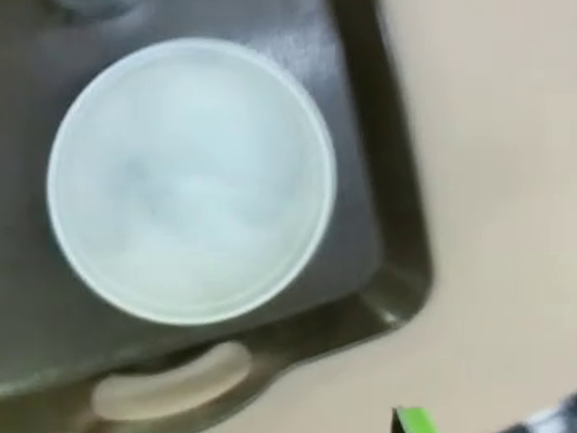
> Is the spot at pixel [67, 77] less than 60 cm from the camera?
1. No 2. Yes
2.
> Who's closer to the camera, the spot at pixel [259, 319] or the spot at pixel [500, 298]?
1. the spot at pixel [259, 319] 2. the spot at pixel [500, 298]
1.
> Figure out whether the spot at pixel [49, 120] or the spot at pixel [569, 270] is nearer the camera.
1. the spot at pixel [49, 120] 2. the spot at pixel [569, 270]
1.
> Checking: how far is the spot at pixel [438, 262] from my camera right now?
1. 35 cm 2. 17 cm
1.
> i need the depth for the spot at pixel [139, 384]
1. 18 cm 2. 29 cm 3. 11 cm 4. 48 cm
2.
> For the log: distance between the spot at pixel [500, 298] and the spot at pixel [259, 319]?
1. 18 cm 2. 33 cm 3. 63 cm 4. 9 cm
1.
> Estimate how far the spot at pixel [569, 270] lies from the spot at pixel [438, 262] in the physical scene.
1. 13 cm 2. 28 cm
1.
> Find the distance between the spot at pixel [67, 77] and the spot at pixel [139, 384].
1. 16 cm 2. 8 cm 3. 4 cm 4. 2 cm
1.
